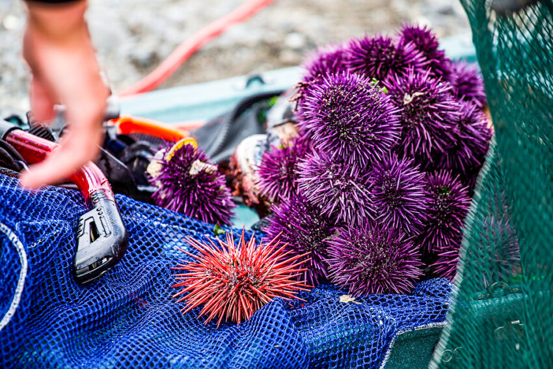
1. How long is the cluster of purple urchins at (386, 160) in reality?
roughly 25.4 centimeters
2. Longest visible extent of the spiny urchin shell at (236, 278)?
roughly 11.3 centimeters
